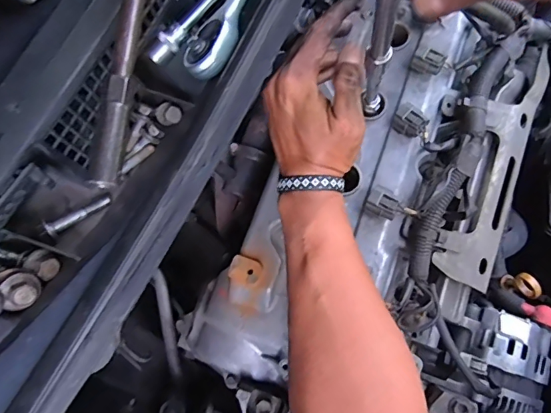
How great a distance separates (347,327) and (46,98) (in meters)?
0.218

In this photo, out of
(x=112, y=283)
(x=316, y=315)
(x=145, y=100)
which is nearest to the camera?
(x=112, y=283)

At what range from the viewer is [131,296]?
23.1 cm

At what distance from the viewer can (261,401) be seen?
0.414 m

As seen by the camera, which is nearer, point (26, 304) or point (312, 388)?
point (26, 304)

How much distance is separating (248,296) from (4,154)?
10.30 inches

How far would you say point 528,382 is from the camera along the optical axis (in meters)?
0.500

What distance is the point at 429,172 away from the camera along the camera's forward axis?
474 millimetres

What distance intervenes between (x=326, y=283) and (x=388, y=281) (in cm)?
13.4

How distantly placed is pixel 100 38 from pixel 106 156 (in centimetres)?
6.7

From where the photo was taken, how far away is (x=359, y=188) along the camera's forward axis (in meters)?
0.444

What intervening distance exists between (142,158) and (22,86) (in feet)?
0.255

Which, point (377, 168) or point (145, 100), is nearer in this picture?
point (145, 100)

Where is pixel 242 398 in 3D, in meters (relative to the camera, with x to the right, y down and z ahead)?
(-0.027, 0.168, 0.402)

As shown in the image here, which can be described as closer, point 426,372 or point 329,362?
point 329,362

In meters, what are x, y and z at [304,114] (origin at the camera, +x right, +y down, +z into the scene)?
(0.022, -0.067, 0.328)

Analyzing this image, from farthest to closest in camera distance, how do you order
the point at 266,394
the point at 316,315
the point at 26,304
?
the point at 266,394
the point at 316,315
the point at 26,304

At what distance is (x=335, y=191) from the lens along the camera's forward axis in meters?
0.348

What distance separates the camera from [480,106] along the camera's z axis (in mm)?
423

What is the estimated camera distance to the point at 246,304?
0.431 metres

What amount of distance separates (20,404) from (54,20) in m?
0.175

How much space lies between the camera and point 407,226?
0.429 metres

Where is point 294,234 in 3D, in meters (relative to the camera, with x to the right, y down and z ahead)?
(0.016, 0.021, 0.346)
